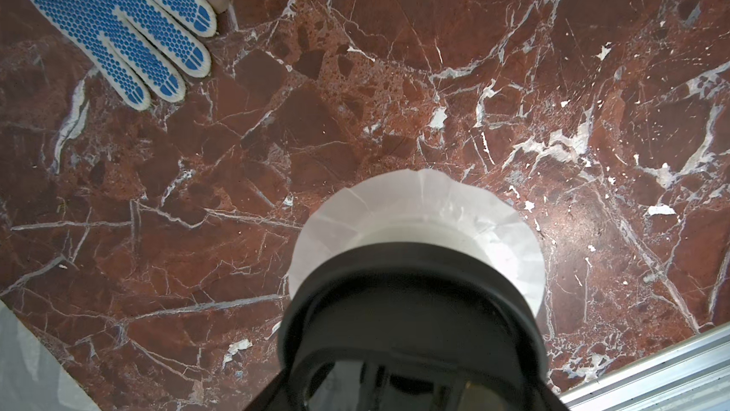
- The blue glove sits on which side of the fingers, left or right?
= left
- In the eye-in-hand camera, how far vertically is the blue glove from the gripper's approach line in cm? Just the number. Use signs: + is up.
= +13.3
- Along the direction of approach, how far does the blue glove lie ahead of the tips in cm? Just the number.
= 25.3
